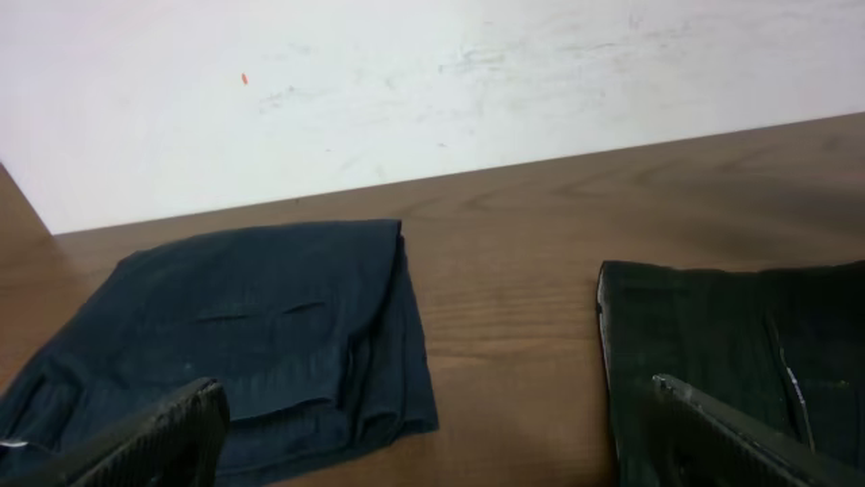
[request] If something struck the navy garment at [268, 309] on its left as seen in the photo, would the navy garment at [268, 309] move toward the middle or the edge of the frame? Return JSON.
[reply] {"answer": "the middle"}
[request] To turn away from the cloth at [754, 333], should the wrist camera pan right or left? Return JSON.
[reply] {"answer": "left"}
